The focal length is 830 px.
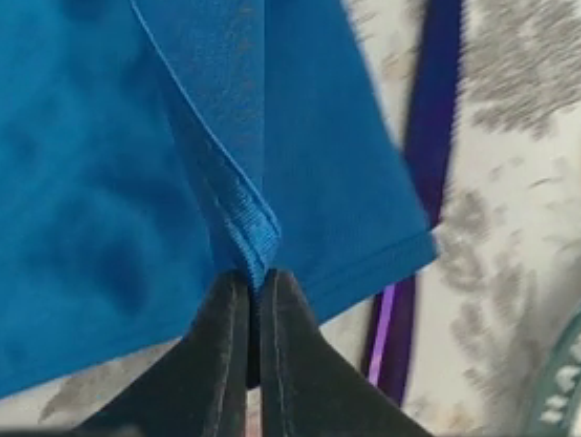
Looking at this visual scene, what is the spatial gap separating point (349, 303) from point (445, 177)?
58mm

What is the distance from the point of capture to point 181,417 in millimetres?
84

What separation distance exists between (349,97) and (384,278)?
6.5cm

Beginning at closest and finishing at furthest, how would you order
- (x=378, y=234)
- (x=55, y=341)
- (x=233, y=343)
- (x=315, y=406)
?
1. (x=315, y=406)
2. (x=233, y=343)
3. (x=55, y=341)
4. (x=378, y=234)

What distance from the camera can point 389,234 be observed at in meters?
0.29

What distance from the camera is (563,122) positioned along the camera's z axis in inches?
12.36

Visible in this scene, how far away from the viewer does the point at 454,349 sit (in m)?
0.30

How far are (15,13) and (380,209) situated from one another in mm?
141

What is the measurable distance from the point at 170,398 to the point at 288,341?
0.92 inches

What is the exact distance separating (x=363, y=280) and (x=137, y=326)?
7.9 cm

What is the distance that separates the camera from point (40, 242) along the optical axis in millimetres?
270

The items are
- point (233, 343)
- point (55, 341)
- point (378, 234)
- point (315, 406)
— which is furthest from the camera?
point (378, 234)

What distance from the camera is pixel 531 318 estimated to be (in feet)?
1.01

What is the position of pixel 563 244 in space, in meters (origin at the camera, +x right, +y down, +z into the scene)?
(0.102, 0.010, 0.312)

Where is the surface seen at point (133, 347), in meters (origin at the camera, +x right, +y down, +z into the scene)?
(-0.052, 0.043, 0.274)

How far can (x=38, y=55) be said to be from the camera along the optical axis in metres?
0.27

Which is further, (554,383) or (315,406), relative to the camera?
(554,383)

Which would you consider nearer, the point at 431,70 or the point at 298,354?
the point at 298,354

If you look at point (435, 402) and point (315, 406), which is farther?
point (435, 402)

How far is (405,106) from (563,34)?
0.07 m

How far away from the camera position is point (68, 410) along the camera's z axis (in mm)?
271

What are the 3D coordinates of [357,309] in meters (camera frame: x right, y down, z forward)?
(0.024, 0.032, 0.294)

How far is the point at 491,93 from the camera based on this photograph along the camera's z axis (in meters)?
0.31
